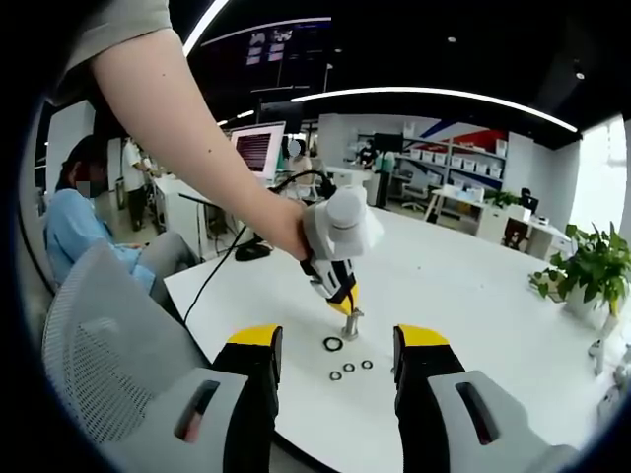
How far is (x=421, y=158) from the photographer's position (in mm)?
4783

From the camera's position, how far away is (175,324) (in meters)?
0.269

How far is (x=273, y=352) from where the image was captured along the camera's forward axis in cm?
7.9

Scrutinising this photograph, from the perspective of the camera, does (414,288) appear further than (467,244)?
No

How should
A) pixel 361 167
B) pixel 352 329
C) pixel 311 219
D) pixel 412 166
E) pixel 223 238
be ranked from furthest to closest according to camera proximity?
pixel 412 166
pixel 361 167
pixel 223 238
pixel 352 329
pixel 311 219

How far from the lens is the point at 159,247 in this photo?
0.608 m

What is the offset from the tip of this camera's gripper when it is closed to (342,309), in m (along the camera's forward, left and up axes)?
(0.168, -0.004, -0.056)

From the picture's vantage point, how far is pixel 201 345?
279 millimetres

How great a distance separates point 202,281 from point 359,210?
1.531 feet

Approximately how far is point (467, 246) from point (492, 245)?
8.82 inches

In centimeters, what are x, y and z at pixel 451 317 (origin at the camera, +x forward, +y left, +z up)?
(40.3, -27.7, -19.3)

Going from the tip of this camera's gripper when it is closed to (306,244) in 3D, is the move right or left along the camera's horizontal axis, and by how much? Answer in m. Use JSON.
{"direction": "left", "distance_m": 0.043}

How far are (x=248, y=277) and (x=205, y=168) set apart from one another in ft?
1.256

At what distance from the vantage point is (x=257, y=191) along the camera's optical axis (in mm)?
221

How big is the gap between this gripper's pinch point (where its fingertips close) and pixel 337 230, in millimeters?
99

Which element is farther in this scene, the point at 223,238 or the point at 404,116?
the point at 404,116

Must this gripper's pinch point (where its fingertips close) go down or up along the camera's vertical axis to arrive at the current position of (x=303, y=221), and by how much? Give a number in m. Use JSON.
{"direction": "up", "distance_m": 0.071}

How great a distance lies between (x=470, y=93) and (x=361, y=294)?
3814 millimetres

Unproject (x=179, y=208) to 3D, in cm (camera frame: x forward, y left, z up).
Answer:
(148.6, 136.1, 23.9)

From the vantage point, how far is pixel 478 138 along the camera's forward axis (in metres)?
3.844

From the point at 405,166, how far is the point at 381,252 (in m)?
5.014

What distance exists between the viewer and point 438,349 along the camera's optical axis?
7.1 cm

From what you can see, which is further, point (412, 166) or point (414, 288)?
point (412, 166)

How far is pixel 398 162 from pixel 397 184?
88.7cm

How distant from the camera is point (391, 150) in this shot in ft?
12.628

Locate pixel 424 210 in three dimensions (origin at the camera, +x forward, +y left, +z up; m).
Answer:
(4.445, -2.109, 0.570)

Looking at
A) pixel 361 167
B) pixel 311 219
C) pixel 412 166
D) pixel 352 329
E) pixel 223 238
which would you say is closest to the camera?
pixel 311 219
